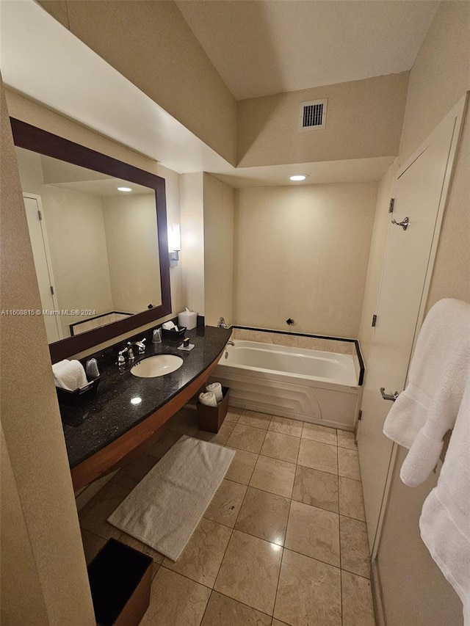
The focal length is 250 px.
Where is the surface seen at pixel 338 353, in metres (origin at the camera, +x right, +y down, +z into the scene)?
(1.17, 0.46, 2.80)

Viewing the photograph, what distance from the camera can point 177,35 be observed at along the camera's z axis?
4.03 ft

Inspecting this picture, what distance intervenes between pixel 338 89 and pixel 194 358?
2.16 meters

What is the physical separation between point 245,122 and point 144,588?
2912 mm

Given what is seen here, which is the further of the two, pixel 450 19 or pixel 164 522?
pixel 164 522

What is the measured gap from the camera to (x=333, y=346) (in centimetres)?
285

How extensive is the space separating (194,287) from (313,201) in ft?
5.12

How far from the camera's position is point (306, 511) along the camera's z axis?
1607 millimetres

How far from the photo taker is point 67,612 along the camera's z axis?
2.37ft

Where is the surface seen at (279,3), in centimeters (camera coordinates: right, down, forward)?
(22, -150, 119)

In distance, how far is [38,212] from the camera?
3.92 ft

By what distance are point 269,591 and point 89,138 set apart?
2.57 metres

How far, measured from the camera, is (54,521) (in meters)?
0.66

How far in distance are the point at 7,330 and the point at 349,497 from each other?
84.0 inches

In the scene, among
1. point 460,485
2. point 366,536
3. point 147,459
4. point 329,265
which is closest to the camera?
point 460,485

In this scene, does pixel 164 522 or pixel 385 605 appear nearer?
pixel 385 605

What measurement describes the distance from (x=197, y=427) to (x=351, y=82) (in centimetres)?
299

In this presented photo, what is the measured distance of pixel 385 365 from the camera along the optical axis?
143cm

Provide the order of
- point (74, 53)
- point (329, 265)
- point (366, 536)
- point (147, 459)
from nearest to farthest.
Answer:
1. point (74, 53)
2. point (366, 536)
3. point (147, 459)
4. point (329, 265)

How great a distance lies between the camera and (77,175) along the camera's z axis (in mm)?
1364

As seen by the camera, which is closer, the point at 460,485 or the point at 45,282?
the point at 460,485

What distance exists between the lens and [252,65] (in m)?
1.59

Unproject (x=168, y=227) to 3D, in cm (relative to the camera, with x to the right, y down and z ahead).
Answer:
(-58, -74, 215)
